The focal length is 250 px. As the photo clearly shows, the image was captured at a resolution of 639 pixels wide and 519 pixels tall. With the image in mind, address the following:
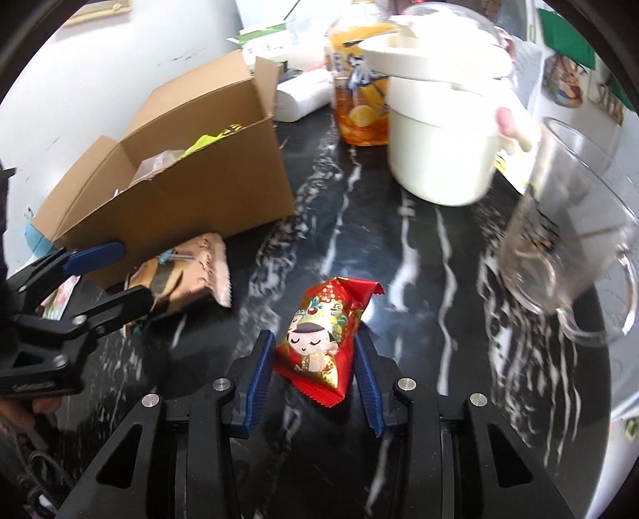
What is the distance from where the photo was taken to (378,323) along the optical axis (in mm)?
142

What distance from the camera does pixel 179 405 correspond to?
6.6cm

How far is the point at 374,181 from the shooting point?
0.21m

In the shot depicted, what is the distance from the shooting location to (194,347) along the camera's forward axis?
0.493 ft

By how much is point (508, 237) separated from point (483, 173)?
54 mm

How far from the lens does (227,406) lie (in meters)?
0.07

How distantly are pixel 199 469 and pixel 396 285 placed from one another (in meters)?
0.14

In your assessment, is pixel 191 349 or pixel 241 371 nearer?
pixel 241 371

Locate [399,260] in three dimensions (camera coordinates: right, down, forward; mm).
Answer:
(59, -8, 163)

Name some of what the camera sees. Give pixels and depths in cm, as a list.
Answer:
- cardboard box [192, 188]: 14.9 cm
- black marble counter [439, 319]: 13.5 cm
- red snack packet [326, 339]: 9.9 cm

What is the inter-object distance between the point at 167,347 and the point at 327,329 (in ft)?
0.42

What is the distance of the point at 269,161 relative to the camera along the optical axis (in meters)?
0.16

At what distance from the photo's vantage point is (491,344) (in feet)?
0.39

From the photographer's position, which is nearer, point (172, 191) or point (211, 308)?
point (172, 191)

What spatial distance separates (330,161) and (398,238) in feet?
0.41

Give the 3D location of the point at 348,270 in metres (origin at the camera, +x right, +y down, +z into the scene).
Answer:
(0.023, -0.002, 0.166)

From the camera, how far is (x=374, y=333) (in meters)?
0.14

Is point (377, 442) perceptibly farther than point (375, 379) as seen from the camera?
Yes
